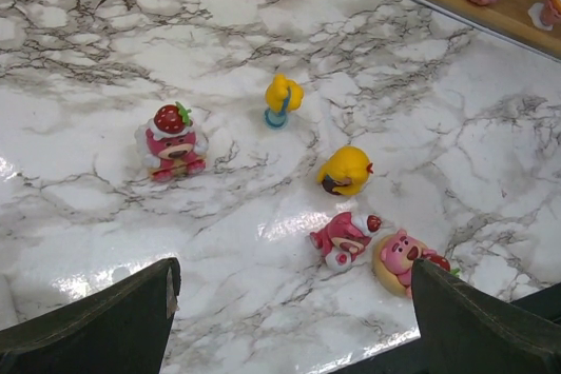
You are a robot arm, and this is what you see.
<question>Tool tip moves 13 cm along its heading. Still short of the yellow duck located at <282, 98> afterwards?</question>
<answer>yes</answer>
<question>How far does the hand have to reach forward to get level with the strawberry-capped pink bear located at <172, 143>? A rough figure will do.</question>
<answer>about 6 in</answer>
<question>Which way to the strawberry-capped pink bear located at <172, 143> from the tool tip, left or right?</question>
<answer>left</answer>
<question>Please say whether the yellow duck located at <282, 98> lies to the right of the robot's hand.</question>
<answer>no</answer>
